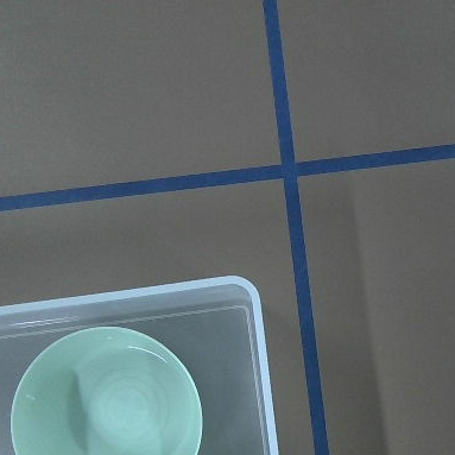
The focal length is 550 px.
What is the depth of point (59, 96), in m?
0.39
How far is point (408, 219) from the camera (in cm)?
38.8
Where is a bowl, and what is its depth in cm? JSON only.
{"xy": [106, 416], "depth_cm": 38.4}
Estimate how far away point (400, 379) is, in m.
0.39
